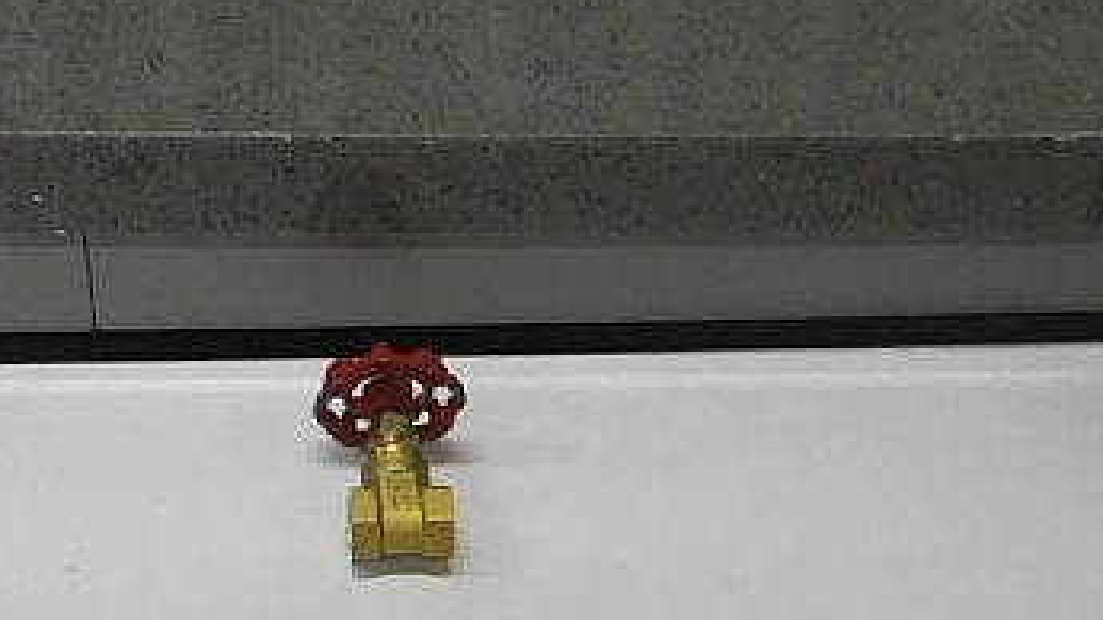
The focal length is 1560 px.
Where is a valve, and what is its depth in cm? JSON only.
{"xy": [391, 401], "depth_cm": 53.5}
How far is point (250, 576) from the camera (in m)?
0.507
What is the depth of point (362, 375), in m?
0.529
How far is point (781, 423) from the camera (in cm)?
58.1
